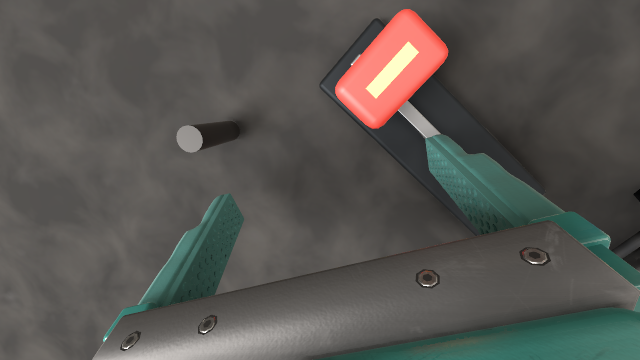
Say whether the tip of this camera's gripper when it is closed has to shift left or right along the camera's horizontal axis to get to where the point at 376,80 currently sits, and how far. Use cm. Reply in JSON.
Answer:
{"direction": "right", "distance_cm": 1.9}

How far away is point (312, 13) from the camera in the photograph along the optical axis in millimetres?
158

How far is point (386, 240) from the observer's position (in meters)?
0.192

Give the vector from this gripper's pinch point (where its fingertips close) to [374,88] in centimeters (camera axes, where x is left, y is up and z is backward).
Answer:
(-1.9, 3.9, 3.9)

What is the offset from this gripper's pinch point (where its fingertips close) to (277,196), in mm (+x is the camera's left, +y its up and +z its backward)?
(34, -11, -37)

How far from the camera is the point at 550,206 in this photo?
0.078 m

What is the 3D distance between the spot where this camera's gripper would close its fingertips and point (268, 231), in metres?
0.071

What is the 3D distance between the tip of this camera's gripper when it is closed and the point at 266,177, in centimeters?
5.3

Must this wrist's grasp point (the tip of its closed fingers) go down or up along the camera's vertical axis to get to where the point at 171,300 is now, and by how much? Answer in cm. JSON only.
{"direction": "down", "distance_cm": 4.1}

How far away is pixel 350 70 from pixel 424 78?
0.031m

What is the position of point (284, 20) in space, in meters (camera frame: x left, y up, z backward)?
(0.021, 0.095, -0.160)

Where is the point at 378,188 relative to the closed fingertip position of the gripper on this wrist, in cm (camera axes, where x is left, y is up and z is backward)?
(-3.5, -0.5, -3.0)

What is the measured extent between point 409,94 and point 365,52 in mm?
26

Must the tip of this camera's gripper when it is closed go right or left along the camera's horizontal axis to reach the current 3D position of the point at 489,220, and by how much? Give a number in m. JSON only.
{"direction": "right", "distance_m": 0.053}

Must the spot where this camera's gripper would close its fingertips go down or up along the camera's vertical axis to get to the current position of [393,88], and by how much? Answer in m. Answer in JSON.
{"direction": "up", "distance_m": 0.039}

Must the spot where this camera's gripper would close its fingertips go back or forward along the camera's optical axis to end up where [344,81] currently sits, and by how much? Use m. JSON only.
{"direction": "back", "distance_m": 0.038}

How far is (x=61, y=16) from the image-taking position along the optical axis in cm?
16.9

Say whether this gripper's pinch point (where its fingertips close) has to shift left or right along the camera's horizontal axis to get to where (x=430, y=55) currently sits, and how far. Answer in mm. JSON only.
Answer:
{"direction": "right", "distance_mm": 40}

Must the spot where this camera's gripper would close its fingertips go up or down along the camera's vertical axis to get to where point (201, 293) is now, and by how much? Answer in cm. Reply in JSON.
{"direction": "down", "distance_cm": 4.5}

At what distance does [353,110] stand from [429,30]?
4.3 cm
